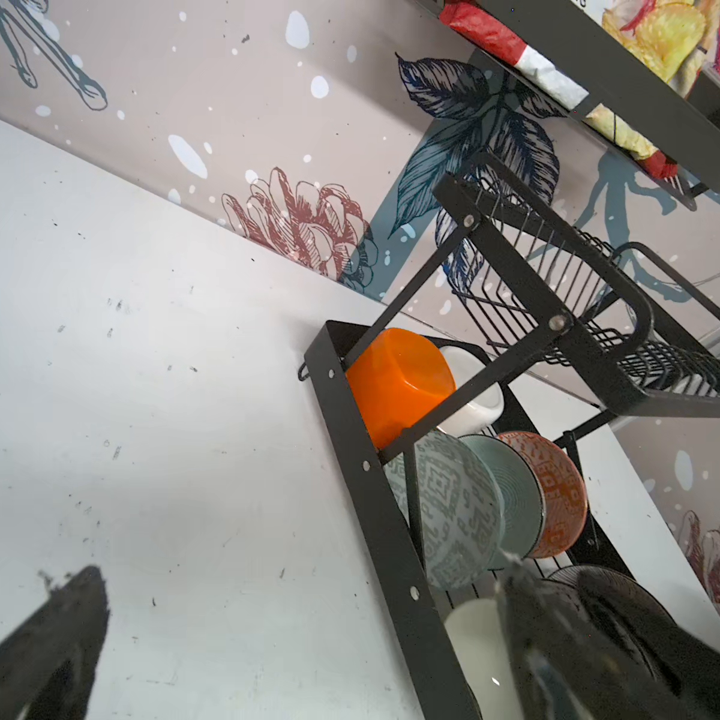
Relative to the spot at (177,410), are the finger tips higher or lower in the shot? lower
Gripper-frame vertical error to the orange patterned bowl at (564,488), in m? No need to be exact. down by 0.18 m
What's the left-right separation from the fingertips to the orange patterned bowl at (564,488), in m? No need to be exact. right by 0.24 m
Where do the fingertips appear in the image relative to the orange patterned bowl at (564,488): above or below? below
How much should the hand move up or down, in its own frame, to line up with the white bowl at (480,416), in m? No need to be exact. down by 0.18 m
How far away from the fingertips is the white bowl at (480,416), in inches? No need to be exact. around 17 in
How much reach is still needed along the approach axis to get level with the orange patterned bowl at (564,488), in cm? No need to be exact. around 21 cm
